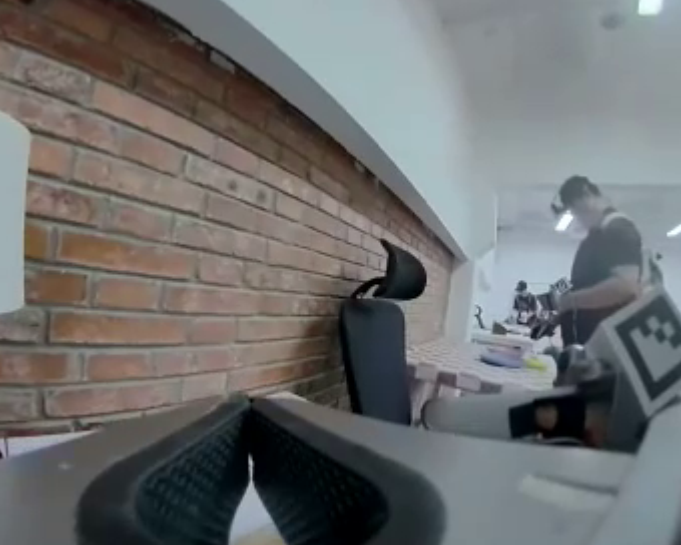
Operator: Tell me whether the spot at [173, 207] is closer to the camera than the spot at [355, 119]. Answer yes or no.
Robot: yes
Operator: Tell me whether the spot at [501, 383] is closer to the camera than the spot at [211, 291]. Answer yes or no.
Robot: no
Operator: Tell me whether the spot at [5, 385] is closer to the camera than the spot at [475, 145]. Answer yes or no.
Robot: yes
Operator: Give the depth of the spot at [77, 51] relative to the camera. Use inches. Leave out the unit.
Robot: 10.0
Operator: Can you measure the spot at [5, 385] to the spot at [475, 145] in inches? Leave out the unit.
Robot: 134.4
